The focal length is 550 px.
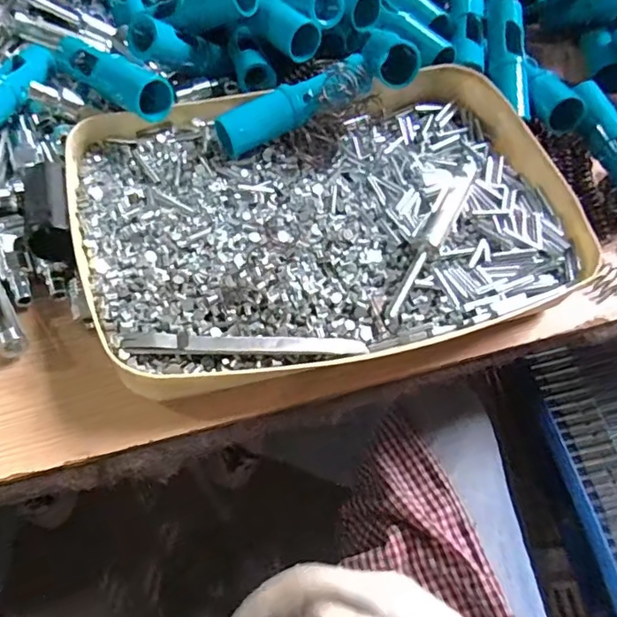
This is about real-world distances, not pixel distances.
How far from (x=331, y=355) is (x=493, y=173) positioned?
8.31 inches

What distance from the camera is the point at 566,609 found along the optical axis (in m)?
0.616

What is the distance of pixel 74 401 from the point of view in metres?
0.329

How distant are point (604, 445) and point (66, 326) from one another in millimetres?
538

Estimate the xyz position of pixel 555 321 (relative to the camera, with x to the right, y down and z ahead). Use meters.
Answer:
(0.175, 0.010, 0.406)

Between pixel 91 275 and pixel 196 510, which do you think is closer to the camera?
pixel 91 275

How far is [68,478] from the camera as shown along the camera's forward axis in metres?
0.323

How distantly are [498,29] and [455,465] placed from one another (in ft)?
1.223

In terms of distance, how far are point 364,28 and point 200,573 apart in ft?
2.574

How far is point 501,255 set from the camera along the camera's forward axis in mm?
379

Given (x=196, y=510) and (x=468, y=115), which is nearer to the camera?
(x=468, y=115)

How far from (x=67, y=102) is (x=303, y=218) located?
7.67 inches

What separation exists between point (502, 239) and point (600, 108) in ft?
0.542

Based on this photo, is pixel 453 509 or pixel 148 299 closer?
pixel 148 299

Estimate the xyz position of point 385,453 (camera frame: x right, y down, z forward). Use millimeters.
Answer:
(69, 133, 501)

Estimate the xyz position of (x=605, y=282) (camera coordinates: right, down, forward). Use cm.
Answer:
(21.3, -1.8, 41.4)

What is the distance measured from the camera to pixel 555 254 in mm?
386

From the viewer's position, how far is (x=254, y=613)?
0.244 meters

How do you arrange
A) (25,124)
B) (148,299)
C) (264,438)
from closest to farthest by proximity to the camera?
1. (148,299)
2. (25,124)
3. (264,438)

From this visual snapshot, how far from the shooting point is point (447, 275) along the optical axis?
36.6cm

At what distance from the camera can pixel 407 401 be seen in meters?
0.536

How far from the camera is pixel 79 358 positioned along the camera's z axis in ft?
1.123

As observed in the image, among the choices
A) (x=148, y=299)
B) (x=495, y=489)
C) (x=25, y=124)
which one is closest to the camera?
(x=148, y=299)
